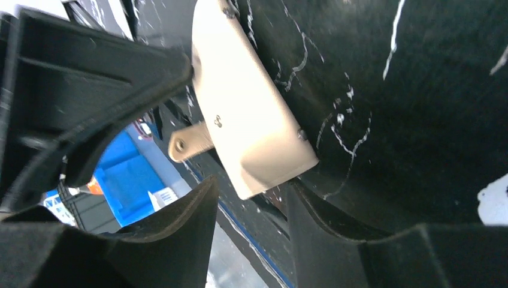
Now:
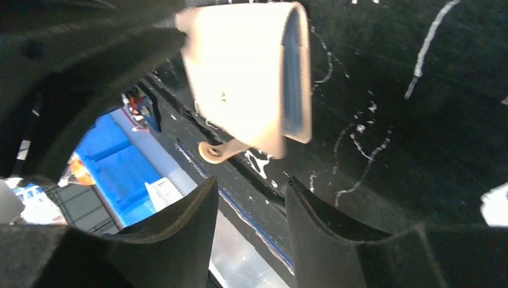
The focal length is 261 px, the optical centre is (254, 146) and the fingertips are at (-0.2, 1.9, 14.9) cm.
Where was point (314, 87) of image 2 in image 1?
[291, 76]
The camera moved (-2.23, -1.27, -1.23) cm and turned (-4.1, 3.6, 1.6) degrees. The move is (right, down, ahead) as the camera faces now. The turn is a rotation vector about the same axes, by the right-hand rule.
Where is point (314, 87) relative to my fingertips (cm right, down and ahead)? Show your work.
In image 1: (291, 76)
Lens distortion: small
Without the rotation = (291, 76) rotated by (4.1, -3.6, -1.6) degrees = (273, 55)
Shift in x = 273 - 314 = -41 px
Pixels from centre = 273 - 254 = 19 px
Depth = (focal length × move right - pixels from centre × move ahead) / shift = (261 × (-2.23) - 19 × (-1.23)) / (-41) = (-582.03 - (-23.37)) / (-41) = -558.66 / (-41) = 13.6 cm
Right of the camera = (x - centre x) × depth / focal length = (314 - 254) × 13.6 / 261 = 3.1 cm
Down from the camera = (y - centre y) × depth / focal length = (87 - 146) × 13.6 / 261 = -3.1 cm
Offset = (right, down, depth) - fingertips = (3.1, -3.1, 13.6) - (-0.2, 1.9, 14.9) = (3.3, -5.0, -1.3) cm
Would the fingertips close on that exact spot? no
